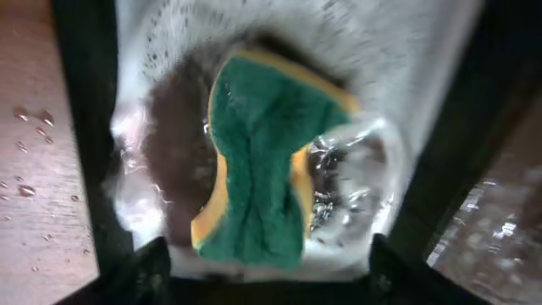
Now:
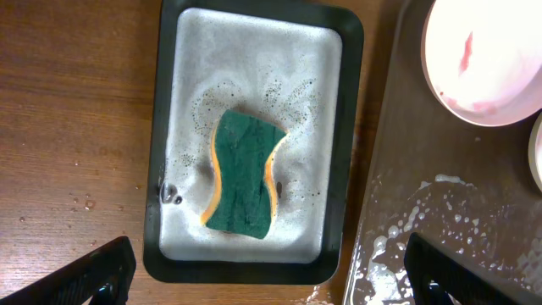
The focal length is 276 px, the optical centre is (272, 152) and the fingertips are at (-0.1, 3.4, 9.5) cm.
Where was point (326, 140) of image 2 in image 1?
[421, 113]
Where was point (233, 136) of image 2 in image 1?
[245, 112]
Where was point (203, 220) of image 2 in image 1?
[198, 239]
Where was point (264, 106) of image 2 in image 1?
[317, 38]
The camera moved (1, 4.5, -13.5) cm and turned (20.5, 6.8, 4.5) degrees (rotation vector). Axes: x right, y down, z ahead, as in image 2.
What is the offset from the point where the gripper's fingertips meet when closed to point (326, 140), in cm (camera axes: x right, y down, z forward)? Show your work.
In image 1: (421, 113)
Lens distortion: small
With the camera's turn undone = (421, 113) rotated by (-20.5, -6.8, -4.5) degrees = (382, 202)
Shift in y = 202 - 140 = 62 px
Pixels from centre = 202 - 152 = 50 px
Depth = (focal length * move down - pixels from centre * move ahead) / shift = (276 * 4.5 - 50 * (-13.5)) / 62 = (1242 - (-675)) / 62 = 1917 / 62 = 30.9 cm
Right of the camera = (x - centre x) * depth / focal length = (326 - 272) * 30.9 / 276 = 6.0 cm
Down from the camera = (y - centre y) * depth / focal length = (140 - 152) * 30.9 / 276 = -1.3 cm
Offset = (right, down, depth) - fingertips = (6.0, -1.3, 30.9) - (-0.1, 3.4, 9.5) = (6.1, -4.7, 21.4) cm
If I closed now, would that point be between the fingertips? no
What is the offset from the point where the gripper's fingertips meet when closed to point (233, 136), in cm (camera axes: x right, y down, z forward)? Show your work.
In image 1: (245, 112)
Lens distortion: small
With the camera's turn undone = (245, 112) rotated by (-20.5, -6.8, -4.5) degrees = (211, 216)
Shift in y = 216 - 136 = 80 px
Pixels from centre = 216 - 152 = 64 px
Depth = (focal length * move down - pixels from centre * move ahead) / shift = (276 * 4.5 - 64 * (-13.5)) / 80 = (1242 - (-864)) / 80 = 2106 / 80 = 26.3 cm
Right of the camera = (x - centre x) * depth / focal length = (233 - 272) * 26.3 / 276 = -3.7 cm
Down from the camera = (y - centre y) * depth / focal length = (136 - 152) * 26.3 / 276 = -1.5 cm
Offset = (right, down, depth) - fingertips = (-3.7, -1.5, 26.3) - (-0.1, 3.4, 9.5) = (-3.6, -4.9, 16.8) cm
If I closed now, would that point be between the fingertips? no
